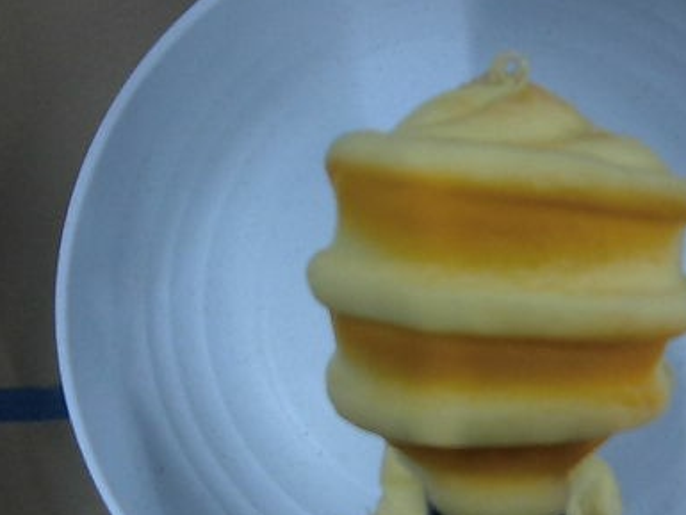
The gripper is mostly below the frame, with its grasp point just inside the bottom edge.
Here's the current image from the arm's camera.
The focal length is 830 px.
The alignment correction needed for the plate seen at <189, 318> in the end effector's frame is 2.9 inches left and 0.9 inches up.
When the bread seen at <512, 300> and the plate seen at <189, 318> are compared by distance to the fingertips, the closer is the bread.
